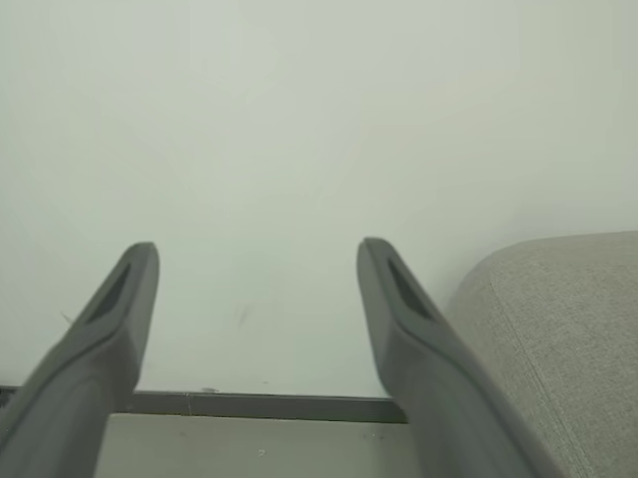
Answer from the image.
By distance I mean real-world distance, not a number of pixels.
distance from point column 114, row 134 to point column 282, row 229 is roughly 22.3 cm
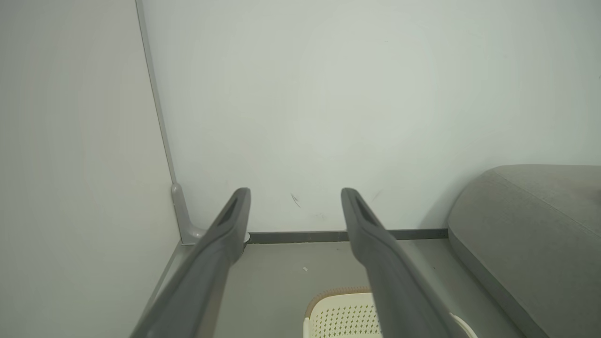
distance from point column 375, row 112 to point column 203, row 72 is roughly 42.5 cm
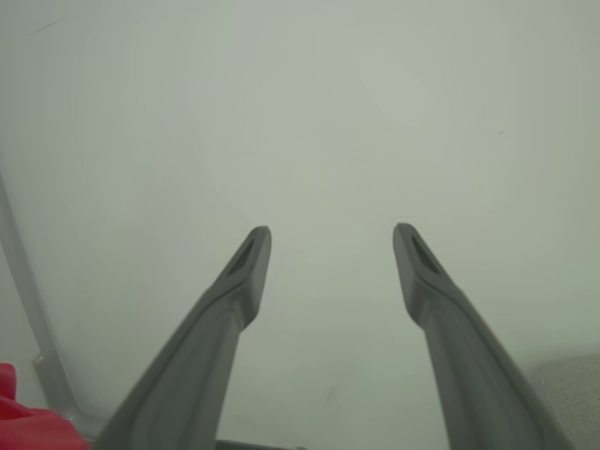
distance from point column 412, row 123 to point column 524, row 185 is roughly 14.7 cm
